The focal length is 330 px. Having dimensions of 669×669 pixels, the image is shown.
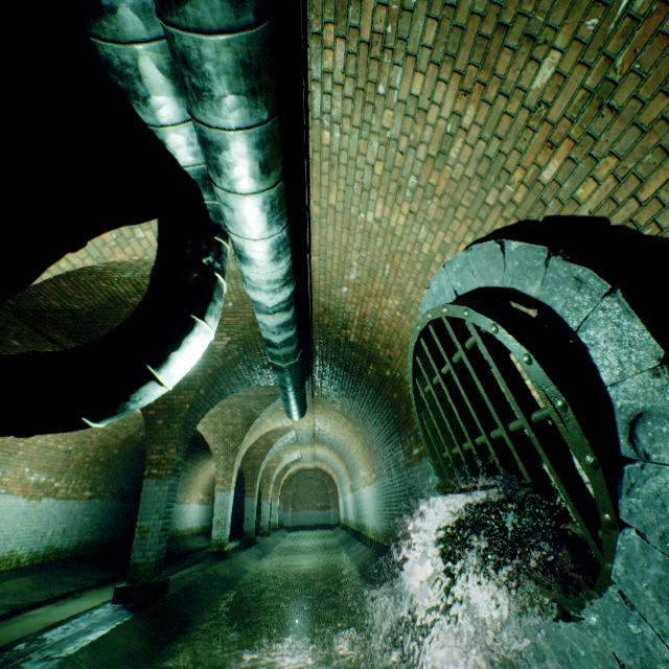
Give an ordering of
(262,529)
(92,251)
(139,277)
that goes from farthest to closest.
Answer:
(262,529) → (139,277) → (92,251)

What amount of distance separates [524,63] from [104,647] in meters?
6.60

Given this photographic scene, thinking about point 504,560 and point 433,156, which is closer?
point 433,156

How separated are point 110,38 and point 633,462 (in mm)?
3756

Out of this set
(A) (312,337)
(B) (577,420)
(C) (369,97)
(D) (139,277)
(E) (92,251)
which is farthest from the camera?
(A) (312,337)

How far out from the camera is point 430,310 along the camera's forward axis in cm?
315

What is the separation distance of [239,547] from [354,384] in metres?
9.75

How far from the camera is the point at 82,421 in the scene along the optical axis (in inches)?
93.6

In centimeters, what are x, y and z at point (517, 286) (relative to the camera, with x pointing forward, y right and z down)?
(242, 133, -34)

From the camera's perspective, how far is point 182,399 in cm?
662

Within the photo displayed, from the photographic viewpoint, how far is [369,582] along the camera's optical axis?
7.21 metres

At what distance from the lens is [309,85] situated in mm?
2832

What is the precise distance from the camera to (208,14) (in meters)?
1.67

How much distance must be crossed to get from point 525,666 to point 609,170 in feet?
11.6

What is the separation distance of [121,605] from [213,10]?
24.0 ft

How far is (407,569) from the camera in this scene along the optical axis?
6.56 m

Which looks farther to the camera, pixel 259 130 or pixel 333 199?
pixel 333 199

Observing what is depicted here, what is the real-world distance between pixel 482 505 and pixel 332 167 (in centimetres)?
379

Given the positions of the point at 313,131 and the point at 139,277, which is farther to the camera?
the point at 139,277

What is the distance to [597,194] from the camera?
2.01 metres

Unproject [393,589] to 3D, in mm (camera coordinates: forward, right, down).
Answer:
(6074, 1072, 4622)

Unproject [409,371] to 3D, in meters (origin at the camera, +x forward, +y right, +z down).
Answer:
(4.04, 0.90, 0.45)

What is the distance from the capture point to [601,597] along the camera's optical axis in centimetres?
185
